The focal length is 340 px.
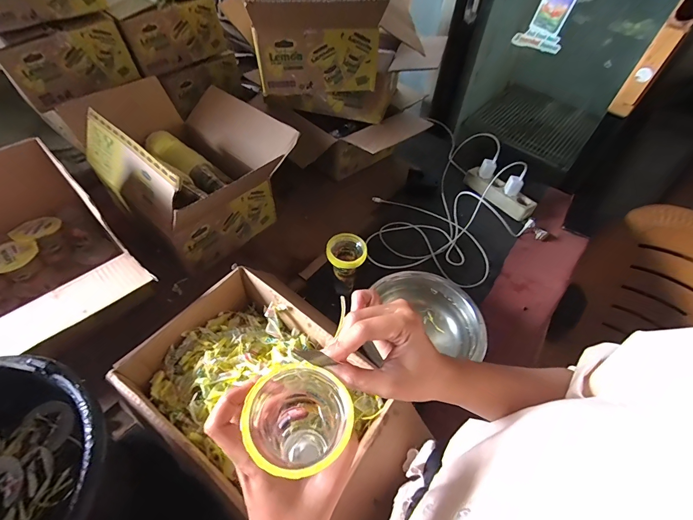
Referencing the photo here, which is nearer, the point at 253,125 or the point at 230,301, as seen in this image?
the point at 230,301

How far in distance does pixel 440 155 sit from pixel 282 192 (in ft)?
1.730

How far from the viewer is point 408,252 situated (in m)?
0.823

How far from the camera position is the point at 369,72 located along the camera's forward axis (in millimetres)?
724

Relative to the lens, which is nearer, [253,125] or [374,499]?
[374,499]

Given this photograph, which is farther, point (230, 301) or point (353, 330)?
point (230, 301)

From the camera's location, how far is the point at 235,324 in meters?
0.601

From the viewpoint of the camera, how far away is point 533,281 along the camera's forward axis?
2.600 feet

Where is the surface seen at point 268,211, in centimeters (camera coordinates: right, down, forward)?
(-18.0, -11.2, 80.0)

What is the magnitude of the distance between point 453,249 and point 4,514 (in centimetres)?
81.0

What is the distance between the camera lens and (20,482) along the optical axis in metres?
0.378

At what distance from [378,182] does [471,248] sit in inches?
12.58

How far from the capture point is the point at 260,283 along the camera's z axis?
59.3 cm

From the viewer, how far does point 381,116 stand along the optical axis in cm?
87.9

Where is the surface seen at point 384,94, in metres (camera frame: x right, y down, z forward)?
(0.087, -0.384, 0.798)

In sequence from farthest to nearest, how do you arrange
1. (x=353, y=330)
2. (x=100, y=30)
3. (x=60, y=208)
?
(x=100, y=30) > (x=60, y=208) > (x=353, y=330)

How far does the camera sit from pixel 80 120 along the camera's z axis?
29.04 inches

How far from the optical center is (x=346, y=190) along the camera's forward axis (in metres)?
0.886

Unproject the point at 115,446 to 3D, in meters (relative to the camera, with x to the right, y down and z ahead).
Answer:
(-0.332, 0.268, 0.495)

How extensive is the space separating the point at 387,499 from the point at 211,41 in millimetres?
1119

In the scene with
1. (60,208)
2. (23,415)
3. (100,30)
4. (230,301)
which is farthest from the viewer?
(100,30)

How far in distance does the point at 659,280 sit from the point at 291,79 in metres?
1.166

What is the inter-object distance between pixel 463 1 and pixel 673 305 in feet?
3.479
